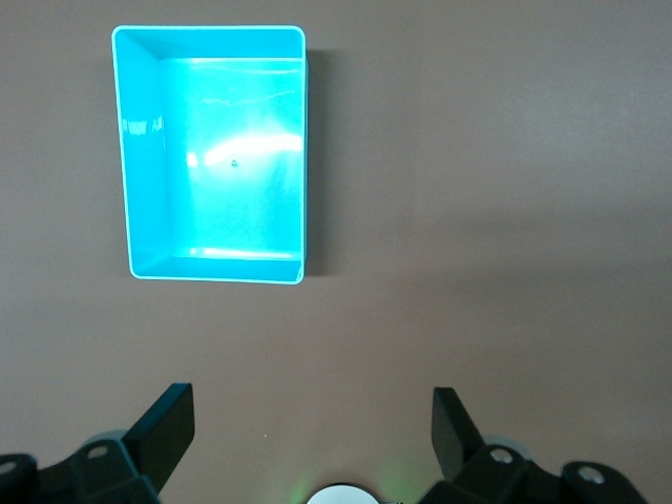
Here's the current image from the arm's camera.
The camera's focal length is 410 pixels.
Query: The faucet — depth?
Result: I can't find the faucet in this picture.
